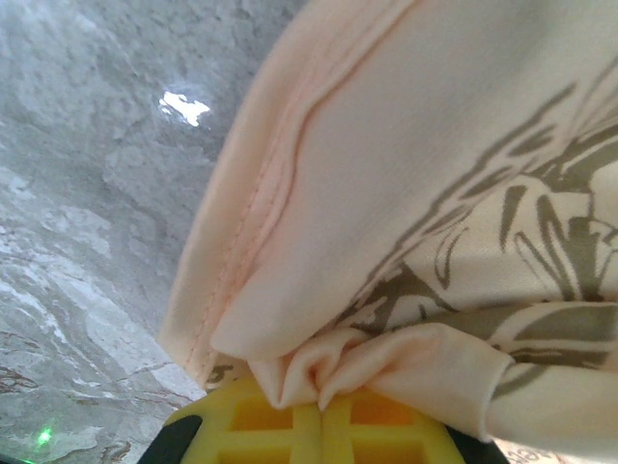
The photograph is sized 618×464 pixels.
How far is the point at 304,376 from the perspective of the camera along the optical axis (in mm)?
68

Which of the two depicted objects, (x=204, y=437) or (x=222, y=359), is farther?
(x=222, y=359)

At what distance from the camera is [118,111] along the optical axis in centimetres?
6.1

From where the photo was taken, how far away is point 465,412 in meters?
0.06

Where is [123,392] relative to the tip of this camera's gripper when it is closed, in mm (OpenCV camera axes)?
(-57, 12, 17)

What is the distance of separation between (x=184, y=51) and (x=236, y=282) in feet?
0.13

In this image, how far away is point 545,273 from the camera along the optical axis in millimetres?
68

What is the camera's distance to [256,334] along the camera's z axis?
6.6 centimetres

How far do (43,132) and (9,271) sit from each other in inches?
1.55

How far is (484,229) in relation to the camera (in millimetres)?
66

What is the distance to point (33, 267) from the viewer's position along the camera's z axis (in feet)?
0.27

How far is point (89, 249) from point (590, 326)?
9.7 centimetres

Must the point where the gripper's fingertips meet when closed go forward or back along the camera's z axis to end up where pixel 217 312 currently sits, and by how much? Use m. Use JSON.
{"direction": "back", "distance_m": 0.019}

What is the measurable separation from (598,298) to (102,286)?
101 millimetres

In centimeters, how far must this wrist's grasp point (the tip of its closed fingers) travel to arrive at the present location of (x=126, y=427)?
7.5

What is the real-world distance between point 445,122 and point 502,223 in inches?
0.97

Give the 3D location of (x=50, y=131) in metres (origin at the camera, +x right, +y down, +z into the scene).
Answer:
(-0.045, -0.017, 0.064)

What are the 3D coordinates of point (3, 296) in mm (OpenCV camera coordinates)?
(-74, 15, 89)

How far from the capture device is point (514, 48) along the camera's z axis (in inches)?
1.86

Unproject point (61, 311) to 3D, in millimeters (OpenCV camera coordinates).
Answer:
(-61, 19, 91)

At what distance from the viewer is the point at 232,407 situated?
6.7 centimetres

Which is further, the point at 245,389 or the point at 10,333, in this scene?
the point at 10,333

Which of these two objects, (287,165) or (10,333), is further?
(10,333)

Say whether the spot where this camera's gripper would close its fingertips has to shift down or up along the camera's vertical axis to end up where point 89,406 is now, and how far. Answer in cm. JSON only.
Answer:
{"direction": "down", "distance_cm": 1.9}

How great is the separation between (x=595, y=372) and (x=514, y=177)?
0.114 feet
